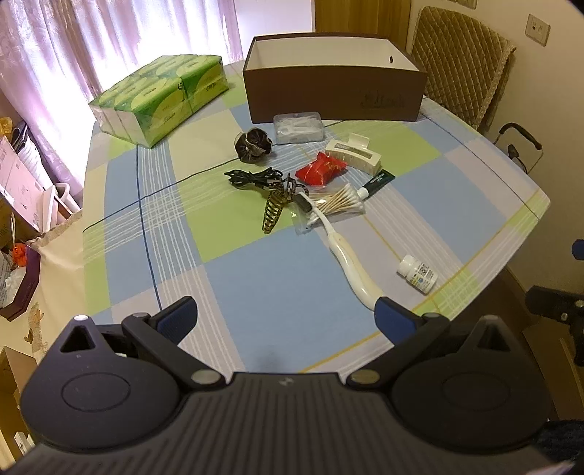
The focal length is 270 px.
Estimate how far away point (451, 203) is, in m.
0.359
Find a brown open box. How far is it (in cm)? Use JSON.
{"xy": [333, 92], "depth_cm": 44.1}
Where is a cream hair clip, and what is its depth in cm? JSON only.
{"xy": [353, 155], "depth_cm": 39.1}
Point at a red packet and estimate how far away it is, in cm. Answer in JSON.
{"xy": [321, 168], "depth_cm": 37.9}
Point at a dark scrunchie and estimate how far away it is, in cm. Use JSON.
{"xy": [253, 146], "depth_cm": 39.9}
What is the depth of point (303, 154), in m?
0.441
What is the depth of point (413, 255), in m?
0.316
